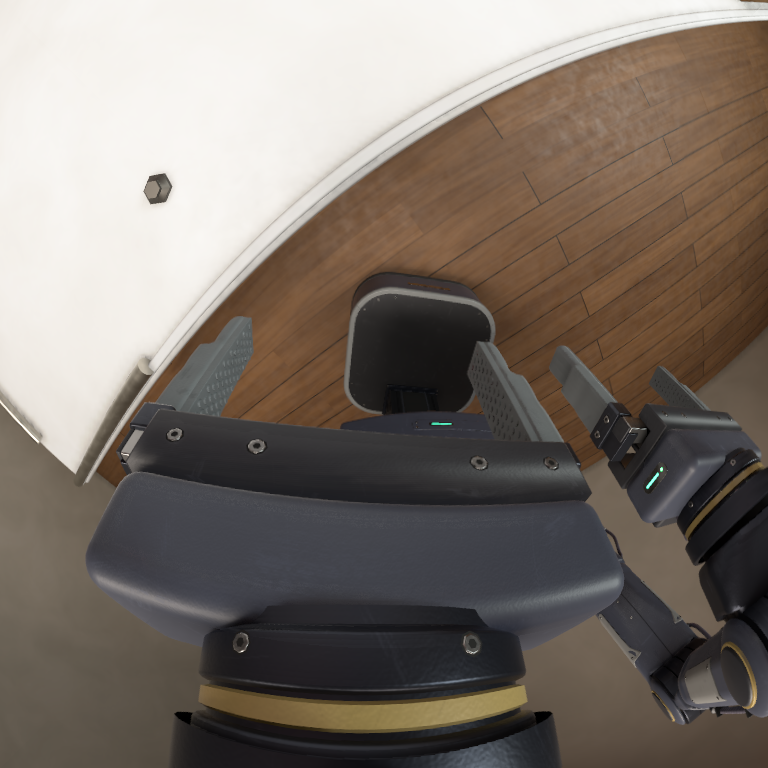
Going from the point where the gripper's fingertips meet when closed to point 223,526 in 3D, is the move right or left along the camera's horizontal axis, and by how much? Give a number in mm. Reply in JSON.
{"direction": "left", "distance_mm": 18}

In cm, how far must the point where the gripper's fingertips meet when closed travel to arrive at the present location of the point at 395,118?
35.0

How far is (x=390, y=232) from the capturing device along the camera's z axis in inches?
43.15

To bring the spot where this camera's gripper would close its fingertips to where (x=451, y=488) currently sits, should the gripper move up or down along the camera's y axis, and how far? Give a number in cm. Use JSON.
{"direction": "down", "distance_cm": 4.1}

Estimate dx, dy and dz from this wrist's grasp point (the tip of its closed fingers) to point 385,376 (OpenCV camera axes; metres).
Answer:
(0.015, -0.006, 0.970)

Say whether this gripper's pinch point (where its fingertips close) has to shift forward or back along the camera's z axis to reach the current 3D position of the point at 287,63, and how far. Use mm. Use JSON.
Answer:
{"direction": "forward", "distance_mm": 109}

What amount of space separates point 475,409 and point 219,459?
1566mm

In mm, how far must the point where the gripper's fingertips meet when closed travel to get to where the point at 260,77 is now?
412

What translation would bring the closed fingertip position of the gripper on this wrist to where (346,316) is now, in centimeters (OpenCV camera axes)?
(-13.4, -24.1, 110.9)

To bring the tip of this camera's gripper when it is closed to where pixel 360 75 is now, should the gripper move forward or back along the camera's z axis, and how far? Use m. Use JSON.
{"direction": "forward", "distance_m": 0.127}

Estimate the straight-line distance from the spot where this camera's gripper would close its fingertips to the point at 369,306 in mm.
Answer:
856

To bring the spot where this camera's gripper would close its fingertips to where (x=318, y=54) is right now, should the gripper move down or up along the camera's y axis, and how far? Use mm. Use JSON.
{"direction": "up", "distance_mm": 388}

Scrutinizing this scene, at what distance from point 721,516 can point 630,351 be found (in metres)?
1.721

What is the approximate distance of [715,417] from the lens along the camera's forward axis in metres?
0.141

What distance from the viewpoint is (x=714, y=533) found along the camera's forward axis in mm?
93

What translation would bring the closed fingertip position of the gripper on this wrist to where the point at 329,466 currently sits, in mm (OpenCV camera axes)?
(-2, 36, -94)

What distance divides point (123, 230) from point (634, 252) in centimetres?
170.5

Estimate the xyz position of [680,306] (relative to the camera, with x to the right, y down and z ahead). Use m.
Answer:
(1.552, -0.406, 1.246)

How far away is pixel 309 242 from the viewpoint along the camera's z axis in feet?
3.617

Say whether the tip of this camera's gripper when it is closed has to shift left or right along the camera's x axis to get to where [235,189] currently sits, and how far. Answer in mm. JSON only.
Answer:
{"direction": "left", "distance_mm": 187}
